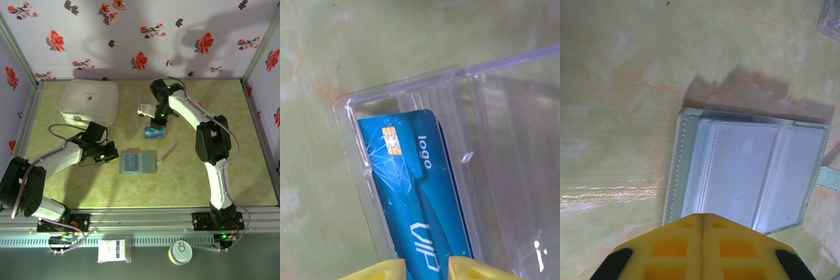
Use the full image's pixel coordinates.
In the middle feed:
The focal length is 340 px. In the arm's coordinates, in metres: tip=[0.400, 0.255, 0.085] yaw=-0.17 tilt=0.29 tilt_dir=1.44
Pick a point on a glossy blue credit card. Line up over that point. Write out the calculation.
Glossy blue credit card: at (416, 201)
Going straight down, the gripper lands at: (427, 226)
Offset right in the picture ~ -0.004 m
Offset up in the picture ~ 0.010 m
Picture right, in the arm's axes = (cos(yaw), sin(yaw)) = (cos(-0.17), sin(-0.17)) = (0.986, -0.169)
Picture up, in the arm's axes = (-sin(yaw), cos(yaw)) = (0.169, 0.986)
Move = offset right * picture right + offset up * picture up = -0.004 * (0.986, -0.169) + 0.010 * (0.169, 0.986) = (-0.002, 0.011) m
New position = tip + move = (0.400, 0.255) + (-0.002, 0.011) = (0.398, 0.266) m
Length of the move = sqrt((-0.002)**2 + 0.011**2) = 0.011 m
Lined up already (within 0.02 m)? 0.011 < 0.02, so yes
